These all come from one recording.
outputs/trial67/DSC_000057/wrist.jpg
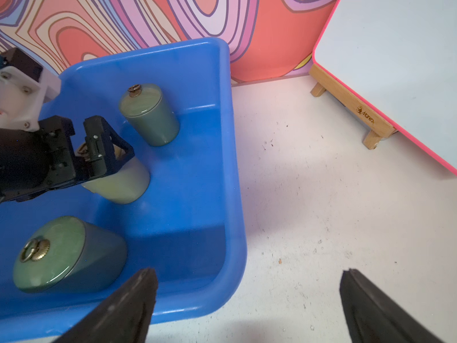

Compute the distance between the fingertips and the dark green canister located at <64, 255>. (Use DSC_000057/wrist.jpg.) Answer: 24.9 centimetres
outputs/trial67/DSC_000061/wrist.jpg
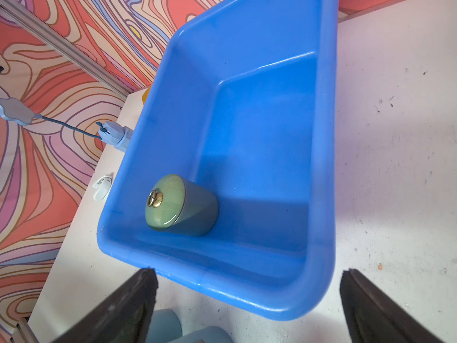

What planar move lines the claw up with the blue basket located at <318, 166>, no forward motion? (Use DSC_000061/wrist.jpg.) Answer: 5.2 centimetres right, 2.2 centimetres up
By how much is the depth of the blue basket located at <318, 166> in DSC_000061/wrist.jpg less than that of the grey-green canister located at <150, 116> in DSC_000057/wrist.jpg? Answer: 19.4 centimetres
